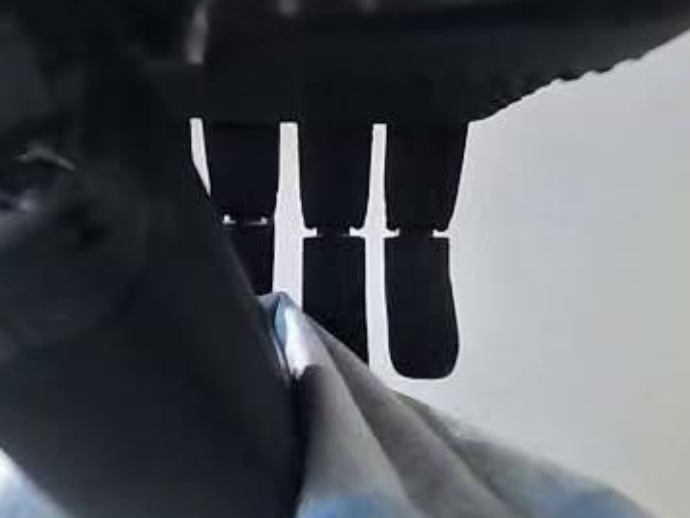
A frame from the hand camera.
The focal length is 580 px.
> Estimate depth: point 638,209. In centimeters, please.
Roughly 45.6 cm.
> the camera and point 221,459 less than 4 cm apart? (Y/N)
N
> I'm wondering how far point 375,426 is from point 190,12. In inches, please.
Estimated: 2.6 in.
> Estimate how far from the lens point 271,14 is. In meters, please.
The depth is 0.062 m.
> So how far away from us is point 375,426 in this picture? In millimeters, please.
It's roughly 94 mm from the lens.
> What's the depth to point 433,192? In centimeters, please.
14.1 cm or so.
